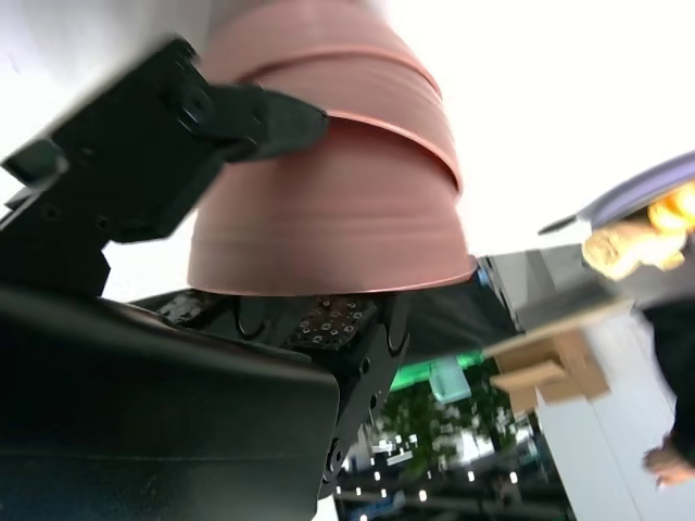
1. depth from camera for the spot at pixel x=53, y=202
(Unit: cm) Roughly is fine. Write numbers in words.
Six centimetres.
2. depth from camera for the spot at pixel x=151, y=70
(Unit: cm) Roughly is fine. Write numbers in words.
Seven centimetres.
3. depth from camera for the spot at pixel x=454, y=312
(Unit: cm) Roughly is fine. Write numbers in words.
One hundred seven centimetres.
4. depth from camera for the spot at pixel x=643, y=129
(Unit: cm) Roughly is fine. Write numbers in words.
Forty-one centimetres.
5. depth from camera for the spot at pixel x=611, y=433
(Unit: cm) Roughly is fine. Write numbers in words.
Two hundred ten centimetres.
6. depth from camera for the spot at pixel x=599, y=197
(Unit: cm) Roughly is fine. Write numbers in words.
Fifty-six centimetres.
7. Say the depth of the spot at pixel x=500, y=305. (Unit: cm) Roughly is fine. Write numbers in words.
One hundred fifteen centimetres.
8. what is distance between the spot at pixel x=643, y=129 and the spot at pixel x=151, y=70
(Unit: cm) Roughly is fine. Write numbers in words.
Forty-seven centimetres.
